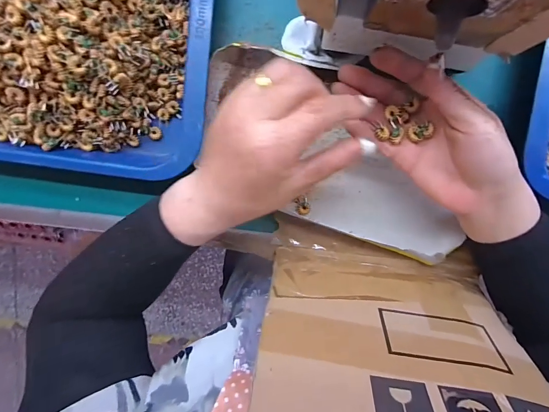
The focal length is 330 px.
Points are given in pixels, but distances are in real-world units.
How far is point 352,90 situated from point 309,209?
127mm

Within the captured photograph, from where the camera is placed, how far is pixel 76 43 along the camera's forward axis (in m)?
0.28

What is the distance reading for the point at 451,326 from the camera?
10.41 inches

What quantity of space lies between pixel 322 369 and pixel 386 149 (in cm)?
17.5

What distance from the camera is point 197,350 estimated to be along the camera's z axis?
28.0 cm

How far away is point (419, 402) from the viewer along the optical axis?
20.1cm

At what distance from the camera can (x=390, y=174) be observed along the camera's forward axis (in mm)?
328

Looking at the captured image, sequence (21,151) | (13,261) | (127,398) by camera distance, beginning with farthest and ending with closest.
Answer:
(13,261) > (21,151) > (127,398)

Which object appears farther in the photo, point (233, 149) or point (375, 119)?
point (375, 119)

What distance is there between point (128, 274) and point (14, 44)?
20.5 centimetres

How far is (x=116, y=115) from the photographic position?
1.070ft

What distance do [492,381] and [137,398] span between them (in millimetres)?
254

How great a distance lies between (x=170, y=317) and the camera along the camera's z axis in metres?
1.19

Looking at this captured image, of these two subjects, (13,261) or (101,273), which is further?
(13,261)

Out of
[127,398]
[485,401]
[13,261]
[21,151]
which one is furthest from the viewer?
[13,261]

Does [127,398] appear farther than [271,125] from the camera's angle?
Yes

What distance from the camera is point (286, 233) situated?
0.35m

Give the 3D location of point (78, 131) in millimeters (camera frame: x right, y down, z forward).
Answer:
(-184, -70, 334)

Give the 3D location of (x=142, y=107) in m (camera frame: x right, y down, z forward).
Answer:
(-0.125, -0.094, 0.332)

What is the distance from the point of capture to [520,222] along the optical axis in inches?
10.19

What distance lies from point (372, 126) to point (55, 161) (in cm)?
29.9

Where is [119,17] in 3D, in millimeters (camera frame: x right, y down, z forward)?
(-128, -158, 292)

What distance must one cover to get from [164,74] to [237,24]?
0.09 meters
